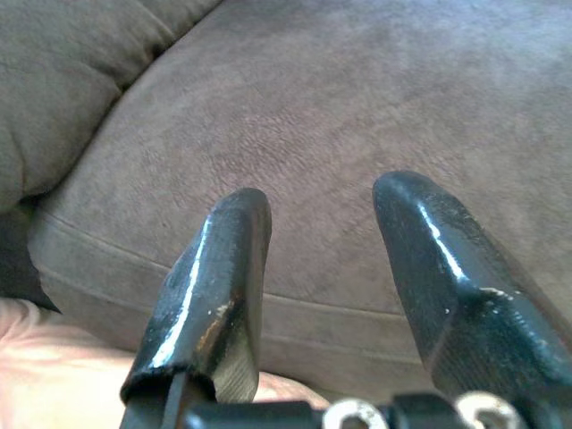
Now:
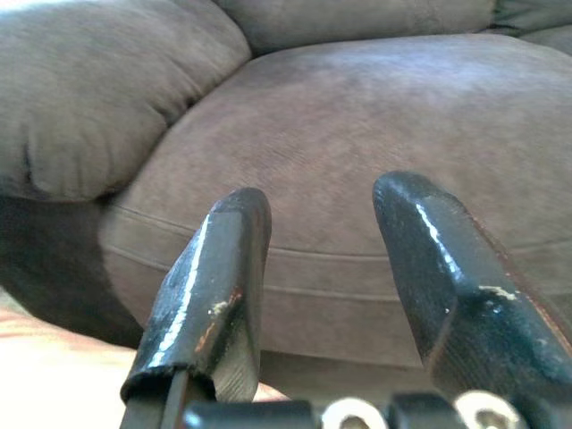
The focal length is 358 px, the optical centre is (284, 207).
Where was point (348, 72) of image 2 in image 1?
[373, 17]
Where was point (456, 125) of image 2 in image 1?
[534, 123]
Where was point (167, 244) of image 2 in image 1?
[115, 273]
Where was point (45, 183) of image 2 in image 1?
out of view
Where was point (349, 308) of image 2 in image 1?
[354, 364]
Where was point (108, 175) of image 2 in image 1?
[24, 179]
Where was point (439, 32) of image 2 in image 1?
out of view
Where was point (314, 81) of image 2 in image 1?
[325, 30]
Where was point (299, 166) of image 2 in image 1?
[297, 176]
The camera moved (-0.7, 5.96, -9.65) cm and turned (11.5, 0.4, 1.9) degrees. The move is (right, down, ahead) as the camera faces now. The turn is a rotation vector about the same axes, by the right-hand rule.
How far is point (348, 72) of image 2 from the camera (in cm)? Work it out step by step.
Same point in image 1: (373, 17)
Lens distortion: small
With the camera's turn undone = (373, 17) rotated by (-11.5, -0.4, -1.9) degrees = (359, 99)
Shift in y = 99 − 72 = 27 px
Pixels from centre = 99 − 207 = -108 px
Depth = (focal length × move down − pixels from centre × move ahead) / shift = (358 × 5.96 − (-108) × (-9.65)) / 27 = (2133.68 − 1042.2) / 27 = 1091.48 / 27 = 40.4 cm
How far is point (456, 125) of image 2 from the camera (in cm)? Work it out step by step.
Same point in image 1: (534, 123)
Lens distortion: small
With the camera's turn undone = (534, 123) rotated by (-11.5, -0.4, -1.9) degrees = (522, 189)
Shift in x = 522 − 456 = 66 px
Pixels from centre = 522 − 284 = 238 px
Depth = (focal length × move right − pixels from centre × move ahead) / shift = (358 × (-0.7) − 238 × (-9.65)) / 66 = (-250.6 − (-2296.7)) / 66 = 2046.1 / 66 = 31.0 cm
